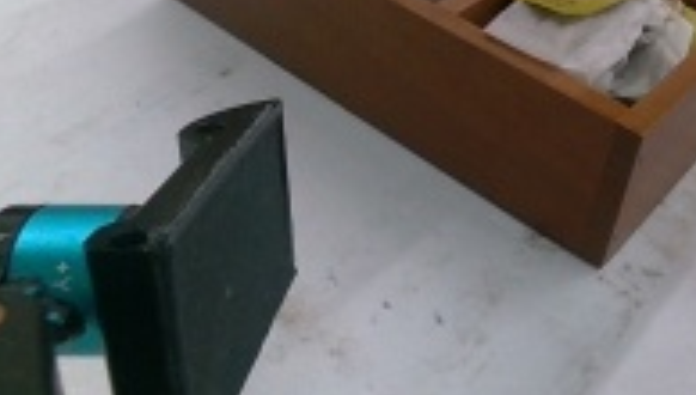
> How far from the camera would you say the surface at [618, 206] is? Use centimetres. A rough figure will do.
Somewhere near 19 centimetres.
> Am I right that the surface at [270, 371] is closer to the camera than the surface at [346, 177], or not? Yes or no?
yes
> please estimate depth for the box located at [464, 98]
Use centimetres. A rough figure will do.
Looks like 21 centimetres.
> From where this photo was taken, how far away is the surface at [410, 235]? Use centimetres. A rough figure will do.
About 22 centimetres from the camera.
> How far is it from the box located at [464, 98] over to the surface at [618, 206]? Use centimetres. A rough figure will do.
Estimated: 5 centimetres.
